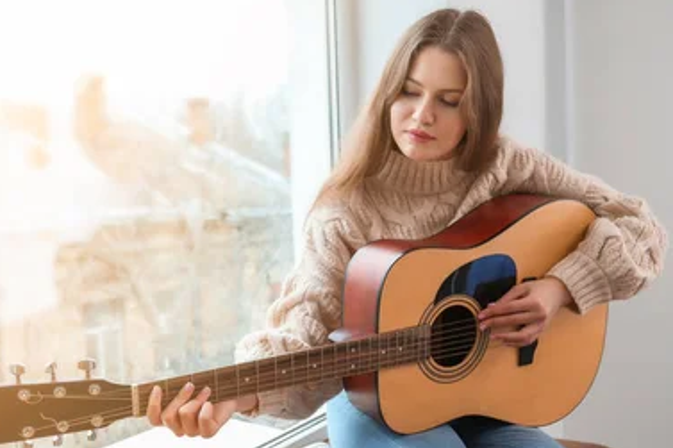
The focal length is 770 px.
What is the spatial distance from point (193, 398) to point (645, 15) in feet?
4.13

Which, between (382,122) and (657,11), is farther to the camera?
(657,11)

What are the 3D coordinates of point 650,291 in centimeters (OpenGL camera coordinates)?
(66, -15, -167)

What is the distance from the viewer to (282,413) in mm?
1092

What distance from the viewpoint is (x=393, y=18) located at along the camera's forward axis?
1.72 meters

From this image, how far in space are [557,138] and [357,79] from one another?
456mm

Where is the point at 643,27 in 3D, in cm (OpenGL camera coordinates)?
(62, 40, -164)

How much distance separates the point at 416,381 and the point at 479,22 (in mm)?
577

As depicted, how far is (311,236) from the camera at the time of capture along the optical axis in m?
1.21

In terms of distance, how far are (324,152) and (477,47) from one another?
0.56m

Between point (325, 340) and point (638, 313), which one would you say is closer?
point (325, 340)

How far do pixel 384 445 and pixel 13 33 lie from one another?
2.65 feet

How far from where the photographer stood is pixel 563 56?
5.54 ft

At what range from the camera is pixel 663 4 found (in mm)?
1616

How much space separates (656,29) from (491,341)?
0.84 metres

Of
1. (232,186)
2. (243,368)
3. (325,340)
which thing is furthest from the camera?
(232,186)

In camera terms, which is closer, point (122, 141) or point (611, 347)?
point (122, 141)

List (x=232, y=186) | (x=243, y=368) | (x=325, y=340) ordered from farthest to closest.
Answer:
1. (x=232, y=186)
2. (x=325, y=340)
3. (x=243, y=368)

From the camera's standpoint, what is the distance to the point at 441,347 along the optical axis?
110 cm

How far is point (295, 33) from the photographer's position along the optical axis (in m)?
1.69

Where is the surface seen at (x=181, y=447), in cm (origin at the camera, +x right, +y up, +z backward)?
(-30, -42, -142)

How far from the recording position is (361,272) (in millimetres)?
1076

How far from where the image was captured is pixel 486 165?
128 cm
